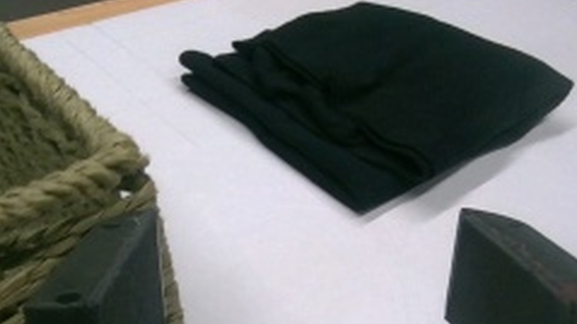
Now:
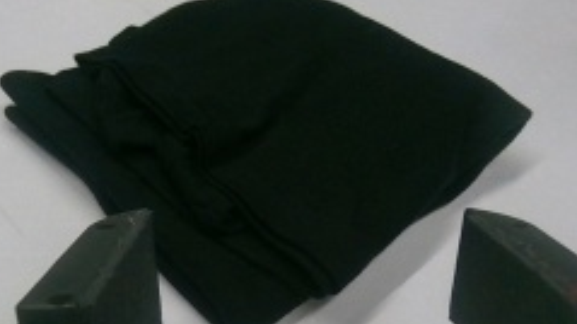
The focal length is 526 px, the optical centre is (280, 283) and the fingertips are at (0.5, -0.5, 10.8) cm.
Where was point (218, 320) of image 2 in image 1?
[347, 195]
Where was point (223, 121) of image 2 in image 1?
[347, 77]
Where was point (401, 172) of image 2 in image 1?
[476, 113]
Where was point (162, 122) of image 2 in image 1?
[304, 77]
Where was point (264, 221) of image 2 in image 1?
[380, 134]
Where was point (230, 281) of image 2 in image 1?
[356, 171]
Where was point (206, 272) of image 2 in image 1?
[338, 165]
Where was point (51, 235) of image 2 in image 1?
[217, 149]
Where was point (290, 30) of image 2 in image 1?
[389, 29]
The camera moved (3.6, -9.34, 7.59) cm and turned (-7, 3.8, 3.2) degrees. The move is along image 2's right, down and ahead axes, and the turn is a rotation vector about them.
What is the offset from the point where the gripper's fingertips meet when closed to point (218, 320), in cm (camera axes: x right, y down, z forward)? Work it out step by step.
In image 1: (347, 195)
Lens distortion: small
With the camera's turn undone = (347, 195) rotated by (7, -3.8, -3.2) degrees = (306, 125)
Shift in y = 125 - 320 = -195 px
Pixels from centre = 125 - 283 = -158 px
Depth = (focal length · move down - pixels from centre · move ahead) / shift = (526 · (-9.34) - (-158) · 7.59) / (-195) = (-4912.84 - (-1199.22)) / (-195) = -3713.62 / (-195) = 19.0 cm
Right of the camera = (x - centre x) · depth / focal length = (218 - 280) · 19.0 / 526 = -2.2 cm
Down from the camera = (y - centre y) · depth / focal length = (320 - 283) · 19.0 / 526 = 1.3 cm
Offset = (right, down, depth) - fingertips = (-2.2, 1.3, 19.0) - (0.5, -0.5, 10.8) = (-2.7, 1.8, 8.2) cm
Between the fingers? no
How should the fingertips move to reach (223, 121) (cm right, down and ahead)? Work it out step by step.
In image 1: (347, 77)
Lens distortion: small
With the camera's turn undone = (347, 77) rotated by (7, -3.8, -3.2) degrees = (301, -2)
Shift in y = -2 - 121 = -123 px
Pixels from centre = -2 - 283 = -285 px
Depth = (focal length · move down - pixels from centre · move ahead) / shift = (526 · (-9.34) - (-285) · 7.59) / (-123) = (-4912.84 - (-2163.15)) / (-123) = -2749.69 / (-123) = 22.4 cm
Right of the camera = (x - centre x) · depth / focal length = (223 - 280) · 22.4 / 526 = -2.4 cm
Down from the camera = (y - centre y) · depth / focal length = (121 - 283) · 22.4 / 526 = -6.9 cm
Offset = (right, down, depth) - fingertips = (-2.4, -6.9, 22.4) - (0.5, -0.5, 10.8) = (-2.9, -6.4, 11.6) cm
Between the fingers? no
